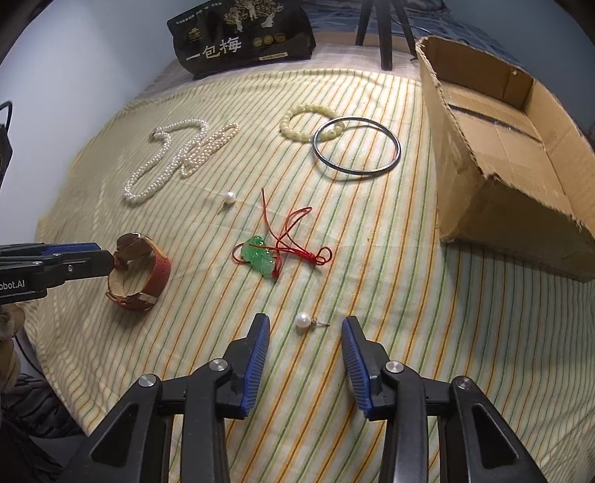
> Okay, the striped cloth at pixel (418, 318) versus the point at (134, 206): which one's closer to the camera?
The striped cloth at pixel (418, 318).
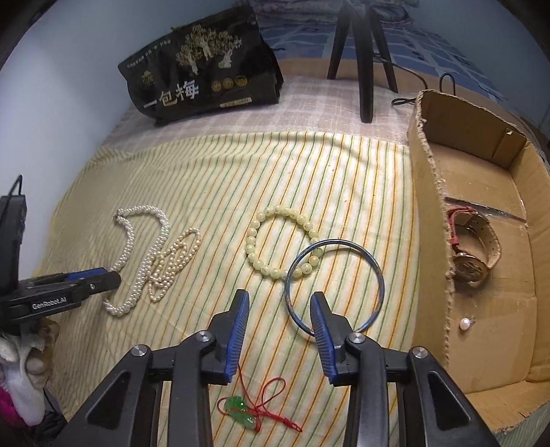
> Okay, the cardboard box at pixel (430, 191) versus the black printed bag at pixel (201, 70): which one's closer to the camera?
The cardboard box.
